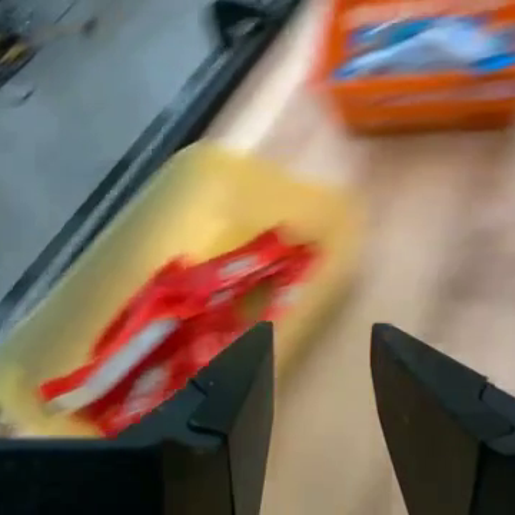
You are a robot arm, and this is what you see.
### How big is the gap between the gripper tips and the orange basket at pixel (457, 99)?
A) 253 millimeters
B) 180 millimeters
A)

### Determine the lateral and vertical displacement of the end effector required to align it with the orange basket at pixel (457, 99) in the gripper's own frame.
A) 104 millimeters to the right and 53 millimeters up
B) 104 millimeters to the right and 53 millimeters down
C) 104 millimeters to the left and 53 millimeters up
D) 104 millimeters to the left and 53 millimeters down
A)

